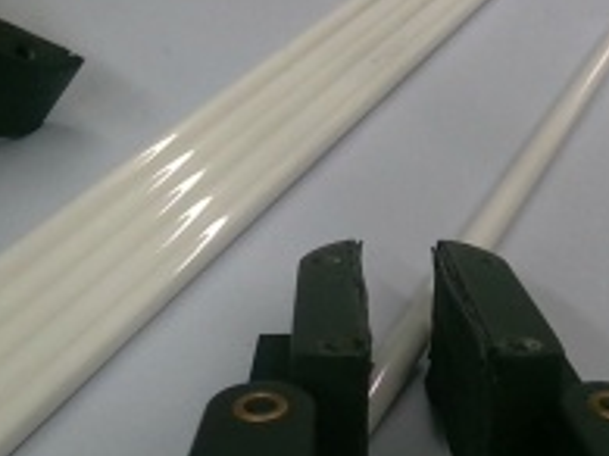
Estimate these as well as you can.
Query: Let me know the depth of point (513, 323).
[1] 7.5 cm
[2] 3.8 cm
Result: [1]
Query: Let me know the depth of point (466, 310).
[1] 3.9 cm
[2] 5.6 cm
[3] 8.0 cm
Result: [3]
Query: How far away from the viewer does point (173, 7) sit?
[1] 16.3 cm
[2] 33.1 cm
Result: [1]
Query: Of point (479, 107) and point (29, 20), which sits deeper in the scene?
[1] point (29, 20)
[2] point (479, 107)
Result: [1]
Query: In the actual world, point (173, 7) is how far from point (451, 176)?
[1] 17.0 cm
[2] 8.0 cm
[3] 3.7 cm
[4] 36.4 cm
Result: [2]
Query: Please tell me the depth of point (451, 176) as seen from the camera.
[1] 12.9 cm
[2] 21.9 cm
Result: [1]
Query: Tell me how far into the scene point (92, 232) sits, measured from the camera.
[1] 6.3 cm
[2] 12.7 cm
[3] 3.1 cm
[4] 25.6 cm
Result: [2]
